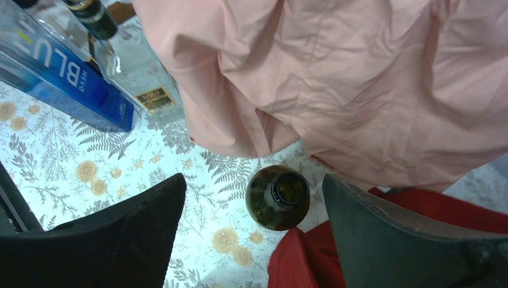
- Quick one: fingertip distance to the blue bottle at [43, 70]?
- 11.8 inches
